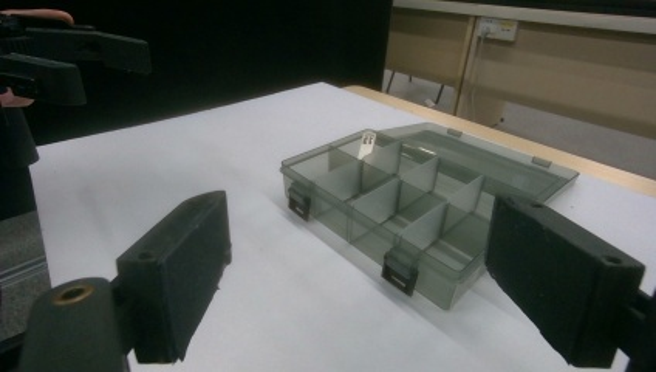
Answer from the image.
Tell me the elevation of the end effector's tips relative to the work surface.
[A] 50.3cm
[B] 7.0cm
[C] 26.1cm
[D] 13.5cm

[D] 13.5cm

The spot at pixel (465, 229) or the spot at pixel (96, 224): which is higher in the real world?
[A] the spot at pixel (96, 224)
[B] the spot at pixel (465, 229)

[B] the spot at pixel (465, 229)

